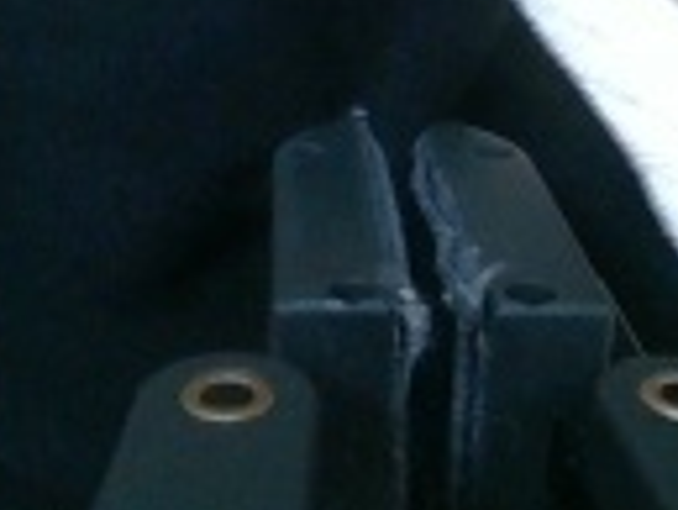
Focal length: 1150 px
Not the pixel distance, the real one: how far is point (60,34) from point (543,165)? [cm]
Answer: Straight line: 5.1 centimetres.
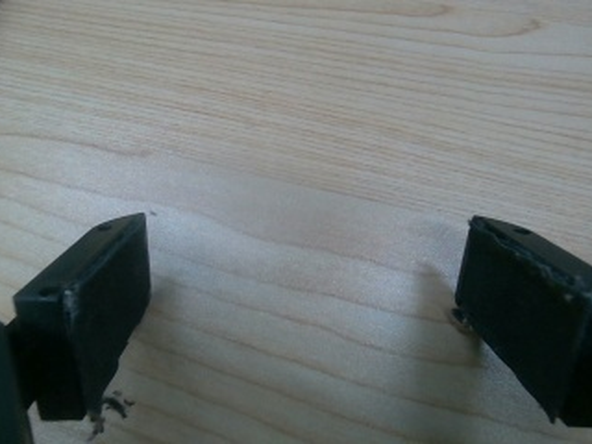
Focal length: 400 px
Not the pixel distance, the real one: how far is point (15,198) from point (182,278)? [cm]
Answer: Straight line: 5.7 centimetres.
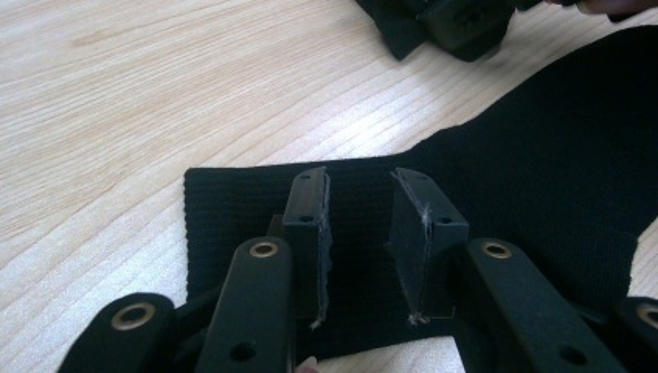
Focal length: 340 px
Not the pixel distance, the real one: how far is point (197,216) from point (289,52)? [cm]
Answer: Straight line: 10.8 centimetres.
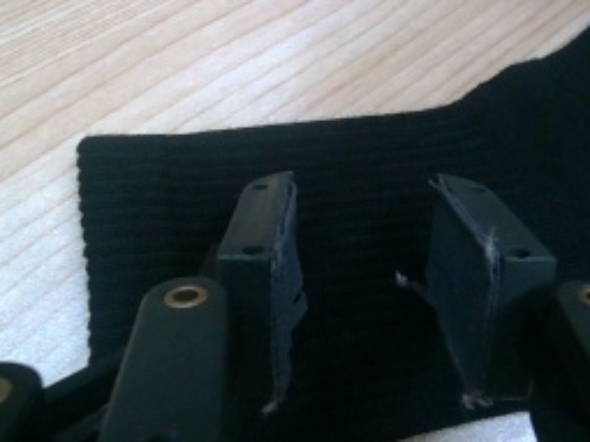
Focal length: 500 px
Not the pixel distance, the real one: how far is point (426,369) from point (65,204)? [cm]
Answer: Straight line: 8.7 centimetres.
